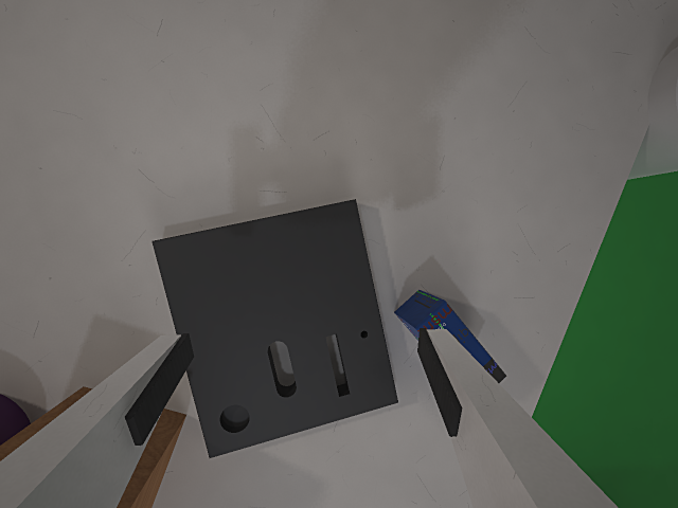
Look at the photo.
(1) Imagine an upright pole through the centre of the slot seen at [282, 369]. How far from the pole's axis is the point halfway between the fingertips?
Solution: About 0.042 m
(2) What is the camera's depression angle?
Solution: About 81 degrees
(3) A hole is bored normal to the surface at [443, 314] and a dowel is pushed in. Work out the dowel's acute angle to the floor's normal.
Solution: About 0 degrees
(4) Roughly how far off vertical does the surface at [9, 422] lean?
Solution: About 10 degrees
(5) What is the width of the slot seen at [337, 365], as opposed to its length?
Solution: About 0.007 m
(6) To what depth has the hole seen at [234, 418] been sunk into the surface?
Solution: About 0.006 m
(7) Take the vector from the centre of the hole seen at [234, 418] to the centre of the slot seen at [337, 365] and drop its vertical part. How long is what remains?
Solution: About 0.066 m
